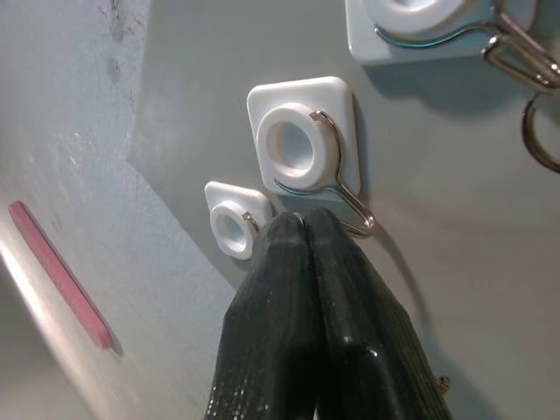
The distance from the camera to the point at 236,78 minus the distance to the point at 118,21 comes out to -53 mm.
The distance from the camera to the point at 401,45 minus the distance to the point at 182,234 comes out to -142 mm.
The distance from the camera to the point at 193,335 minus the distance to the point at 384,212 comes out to 173 mm.
